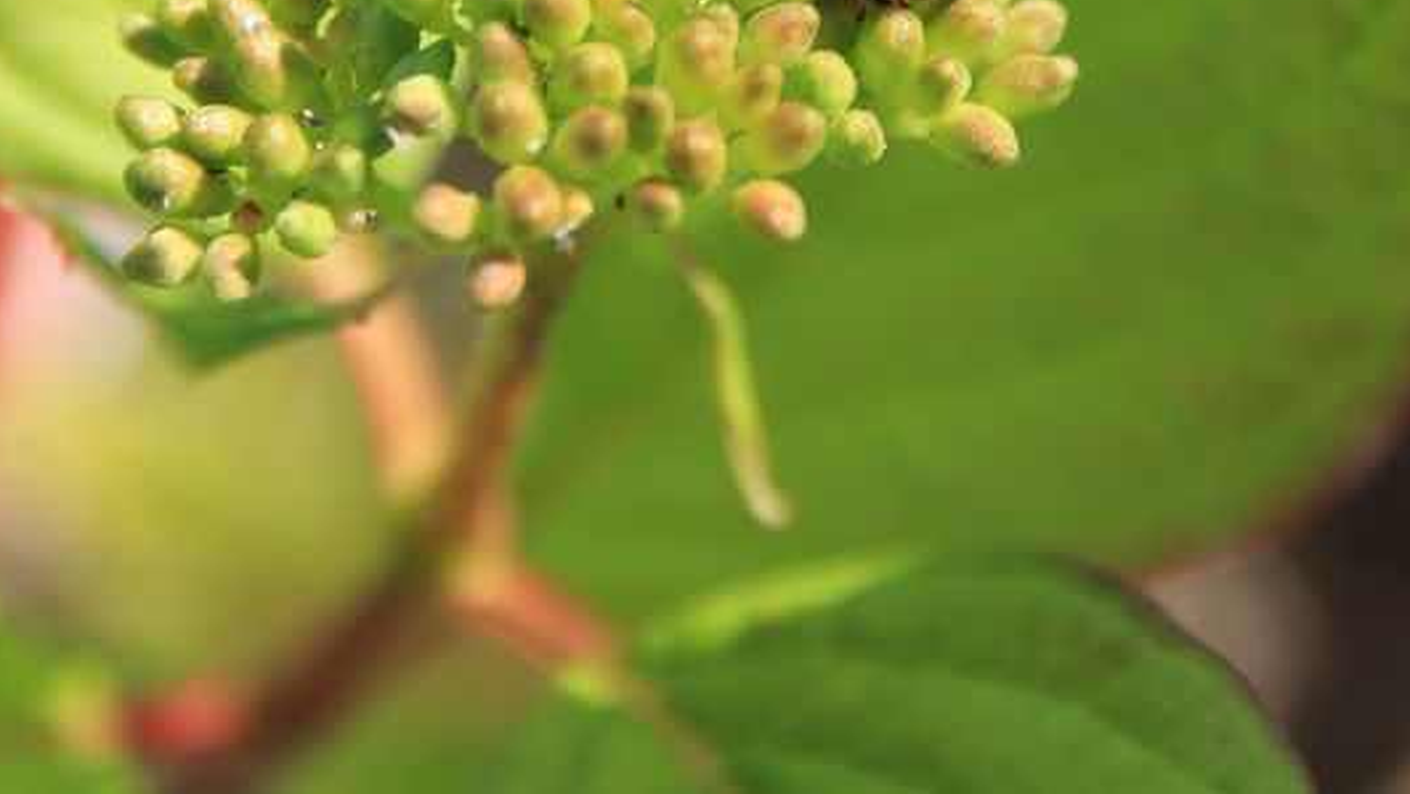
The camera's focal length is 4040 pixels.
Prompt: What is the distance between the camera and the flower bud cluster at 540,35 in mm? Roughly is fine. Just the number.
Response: 123

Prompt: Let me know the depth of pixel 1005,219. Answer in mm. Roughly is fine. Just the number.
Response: 148

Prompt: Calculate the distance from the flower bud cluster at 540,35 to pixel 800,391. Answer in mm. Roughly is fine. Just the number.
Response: 34

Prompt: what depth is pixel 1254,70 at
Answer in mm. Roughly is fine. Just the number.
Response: 139

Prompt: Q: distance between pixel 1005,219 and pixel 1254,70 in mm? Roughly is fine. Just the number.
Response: 14

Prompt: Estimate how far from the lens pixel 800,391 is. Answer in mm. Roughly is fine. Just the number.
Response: 153

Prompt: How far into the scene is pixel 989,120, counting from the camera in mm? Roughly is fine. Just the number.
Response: 124

